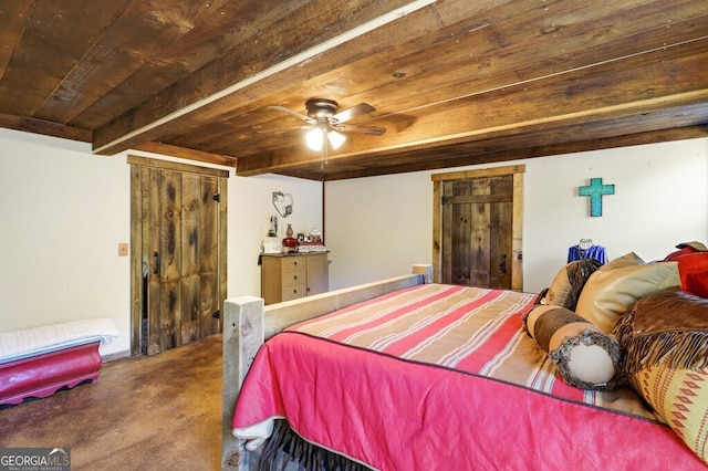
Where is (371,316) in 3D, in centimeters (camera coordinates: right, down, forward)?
(9, 44, 179)

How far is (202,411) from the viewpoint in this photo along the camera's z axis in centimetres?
223

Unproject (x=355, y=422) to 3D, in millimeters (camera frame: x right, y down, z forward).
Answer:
(6, 687, 1215)

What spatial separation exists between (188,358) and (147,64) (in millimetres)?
2567

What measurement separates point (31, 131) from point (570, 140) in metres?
4.75

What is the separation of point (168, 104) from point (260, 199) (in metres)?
2.34

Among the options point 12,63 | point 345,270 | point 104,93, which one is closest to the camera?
point 12,63

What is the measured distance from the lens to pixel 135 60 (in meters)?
1.71

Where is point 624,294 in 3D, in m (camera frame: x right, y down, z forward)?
(1.03, 0.23, 1.26)

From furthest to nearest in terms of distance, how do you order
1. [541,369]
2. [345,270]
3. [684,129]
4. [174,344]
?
[345,270], [174,344], [684,129], [541,369]

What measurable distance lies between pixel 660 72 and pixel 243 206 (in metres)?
3.88

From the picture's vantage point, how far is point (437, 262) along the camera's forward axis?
4.12 m

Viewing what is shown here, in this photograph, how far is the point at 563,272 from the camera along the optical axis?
182cm

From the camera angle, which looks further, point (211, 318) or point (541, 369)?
point (211, 318)

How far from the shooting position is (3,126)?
254 cm

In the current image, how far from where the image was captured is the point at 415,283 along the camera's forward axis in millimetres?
2926

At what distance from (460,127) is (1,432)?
3469mm

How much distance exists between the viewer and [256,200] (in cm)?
431

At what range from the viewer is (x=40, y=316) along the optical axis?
272 centimetres

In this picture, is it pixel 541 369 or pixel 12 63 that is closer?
pixel 541 369

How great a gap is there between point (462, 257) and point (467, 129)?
6.98ft

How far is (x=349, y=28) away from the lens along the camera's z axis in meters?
1.19

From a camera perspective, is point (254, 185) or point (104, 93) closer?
point (104, 93)
